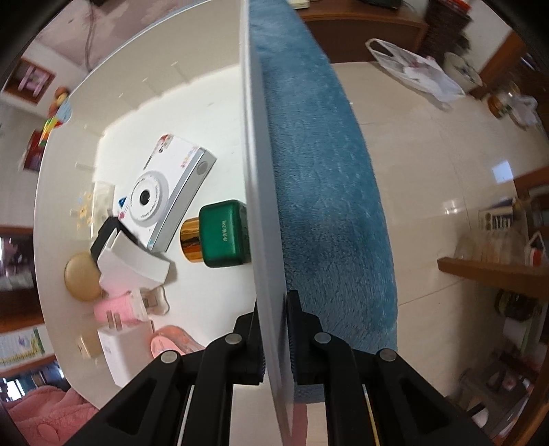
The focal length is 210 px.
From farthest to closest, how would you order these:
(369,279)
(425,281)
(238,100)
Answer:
(425,281) → (238,100) → (369,279)

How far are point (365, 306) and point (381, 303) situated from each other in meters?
0.012

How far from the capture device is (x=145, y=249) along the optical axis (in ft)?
0.459

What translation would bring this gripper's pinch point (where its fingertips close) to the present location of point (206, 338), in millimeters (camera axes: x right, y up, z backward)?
(-59, -41, -23)

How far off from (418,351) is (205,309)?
38.57 inches

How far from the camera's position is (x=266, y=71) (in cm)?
13.6

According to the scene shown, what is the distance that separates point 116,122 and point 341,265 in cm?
29.8

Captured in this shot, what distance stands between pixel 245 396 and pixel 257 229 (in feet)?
0.496

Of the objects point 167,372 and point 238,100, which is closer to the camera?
point 167,372

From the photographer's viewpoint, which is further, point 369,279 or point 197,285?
point 197,285

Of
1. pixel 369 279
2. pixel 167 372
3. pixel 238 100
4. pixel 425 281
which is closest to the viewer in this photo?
pixel 167 372

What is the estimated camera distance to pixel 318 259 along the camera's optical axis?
13.0cm

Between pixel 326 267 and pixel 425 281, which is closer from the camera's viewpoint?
pixel 326 267

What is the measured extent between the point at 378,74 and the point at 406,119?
0.984 feet

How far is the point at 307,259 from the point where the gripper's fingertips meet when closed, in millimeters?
31

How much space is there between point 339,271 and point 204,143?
14.2 cm

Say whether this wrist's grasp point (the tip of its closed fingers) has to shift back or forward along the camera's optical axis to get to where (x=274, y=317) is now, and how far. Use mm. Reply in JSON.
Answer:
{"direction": "back", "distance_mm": 52}

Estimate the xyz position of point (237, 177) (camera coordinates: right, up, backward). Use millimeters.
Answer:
(-29, 47, -147)

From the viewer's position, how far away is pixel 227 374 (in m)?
0.061

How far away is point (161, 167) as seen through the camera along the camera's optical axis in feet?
0.452

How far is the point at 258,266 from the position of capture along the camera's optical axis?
6.9 centimetres

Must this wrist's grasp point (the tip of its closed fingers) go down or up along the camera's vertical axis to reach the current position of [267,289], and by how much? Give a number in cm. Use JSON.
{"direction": "up", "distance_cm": 2.0}

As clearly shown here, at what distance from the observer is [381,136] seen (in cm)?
72.9

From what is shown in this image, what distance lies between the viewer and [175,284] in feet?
0.509

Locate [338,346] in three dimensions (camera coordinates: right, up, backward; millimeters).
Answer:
(23, -40, -72)

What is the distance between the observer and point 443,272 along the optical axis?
68.8 cm

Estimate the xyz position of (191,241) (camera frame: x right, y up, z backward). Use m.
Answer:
(-0.051, 0.001, -0.118)
